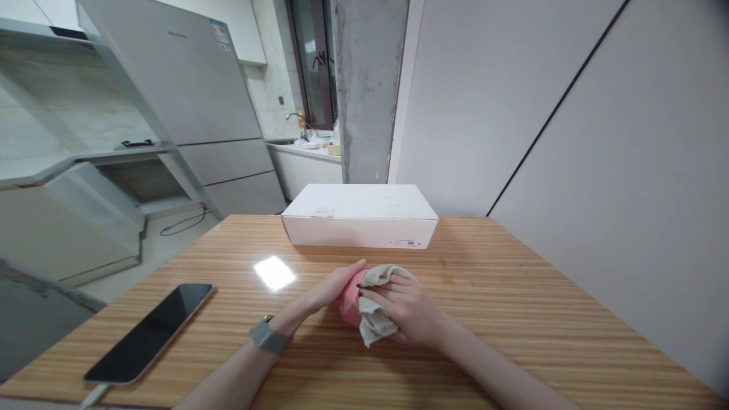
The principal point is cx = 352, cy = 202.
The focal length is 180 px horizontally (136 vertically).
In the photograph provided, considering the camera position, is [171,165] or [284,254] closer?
[284,254]

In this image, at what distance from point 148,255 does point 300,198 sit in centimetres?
199.2

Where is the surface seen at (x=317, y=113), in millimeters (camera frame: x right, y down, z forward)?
(-372, -1247, 1886)

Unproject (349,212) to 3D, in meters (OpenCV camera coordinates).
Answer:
(-0.007, 0.031, 0.407)

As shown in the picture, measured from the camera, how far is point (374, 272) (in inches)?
10.05

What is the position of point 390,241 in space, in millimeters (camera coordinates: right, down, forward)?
(90, 124, 429)

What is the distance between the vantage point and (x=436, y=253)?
0.434 metres

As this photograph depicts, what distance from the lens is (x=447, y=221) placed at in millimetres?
554

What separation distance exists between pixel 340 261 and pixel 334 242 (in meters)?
0.060

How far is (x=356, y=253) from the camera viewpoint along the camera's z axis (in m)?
0.436

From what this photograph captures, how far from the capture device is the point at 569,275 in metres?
0.485

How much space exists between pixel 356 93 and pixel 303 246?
68.3 centimetres

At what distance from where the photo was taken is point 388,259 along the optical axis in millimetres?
421

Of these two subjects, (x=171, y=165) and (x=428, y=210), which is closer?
(x=428, y=210)

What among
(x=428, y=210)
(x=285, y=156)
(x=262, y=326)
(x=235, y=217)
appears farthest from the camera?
(x=285, y=156)

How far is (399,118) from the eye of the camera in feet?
2.025

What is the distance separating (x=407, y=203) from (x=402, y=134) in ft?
1.249

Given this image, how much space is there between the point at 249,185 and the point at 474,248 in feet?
5.178

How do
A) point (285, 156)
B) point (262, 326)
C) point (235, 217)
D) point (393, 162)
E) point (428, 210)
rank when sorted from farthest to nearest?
1. point (285, 156)
2. point (393, 162)
3. point (235, 217)
4. point (428, 210)
5. point (262, 326)

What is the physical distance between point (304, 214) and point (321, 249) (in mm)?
139

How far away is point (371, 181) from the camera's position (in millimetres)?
782

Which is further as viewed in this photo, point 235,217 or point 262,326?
point 235,217

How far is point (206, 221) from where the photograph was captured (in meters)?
1.828
